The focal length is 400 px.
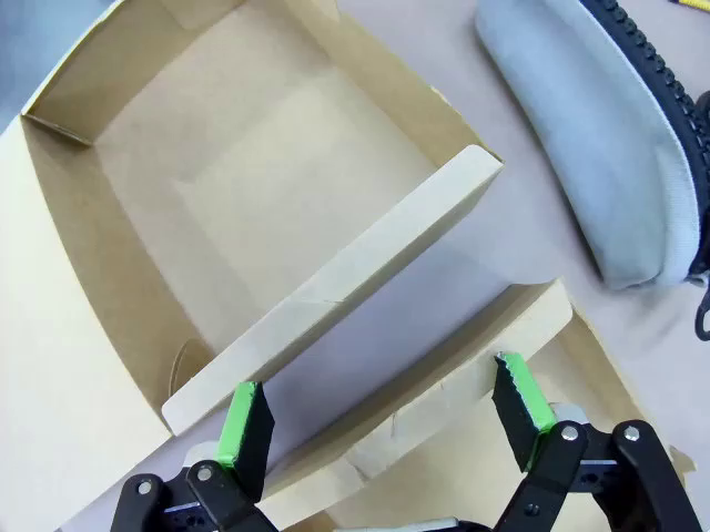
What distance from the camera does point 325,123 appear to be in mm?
262

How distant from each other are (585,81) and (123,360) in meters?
0.279

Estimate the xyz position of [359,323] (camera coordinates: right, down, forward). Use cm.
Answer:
(0.3, 3.1, 24.5)

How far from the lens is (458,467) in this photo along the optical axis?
0.745 ft

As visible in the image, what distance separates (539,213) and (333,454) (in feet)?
0.607

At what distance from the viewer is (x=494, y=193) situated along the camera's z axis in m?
0.237

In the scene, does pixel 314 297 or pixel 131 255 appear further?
pixel 131 255

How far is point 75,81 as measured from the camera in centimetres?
22.4

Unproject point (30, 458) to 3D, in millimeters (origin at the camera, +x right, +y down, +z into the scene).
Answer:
(-198, 114, 167)

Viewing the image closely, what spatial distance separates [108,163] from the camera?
0.943 ft

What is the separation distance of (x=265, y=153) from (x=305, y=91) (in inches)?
2.11

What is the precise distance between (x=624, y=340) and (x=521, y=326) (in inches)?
5.24

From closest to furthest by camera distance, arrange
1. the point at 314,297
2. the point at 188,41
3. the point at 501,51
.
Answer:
the point at 314,297 → the point at 501,51 → the point at 188,41

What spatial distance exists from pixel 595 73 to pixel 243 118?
0.231 m

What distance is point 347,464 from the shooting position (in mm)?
141

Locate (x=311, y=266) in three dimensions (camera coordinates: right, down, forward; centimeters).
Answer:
(-2.8, -0.3, 25.4)

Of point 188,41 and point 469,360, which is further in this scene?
point 188,41

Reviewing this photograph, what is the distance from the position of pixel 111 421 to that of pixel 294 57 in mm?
269

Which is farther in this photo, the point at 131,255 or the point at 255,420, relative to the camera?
the point at 131,255

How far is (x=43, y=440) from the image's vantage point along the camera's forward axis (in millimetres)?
168

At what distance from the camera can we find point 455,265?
238 mm

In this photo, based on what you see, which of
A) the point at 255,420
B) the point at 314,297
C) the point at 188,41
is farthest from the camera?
the point at 188,41

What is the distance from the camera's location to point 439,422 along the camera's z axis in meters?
0.141
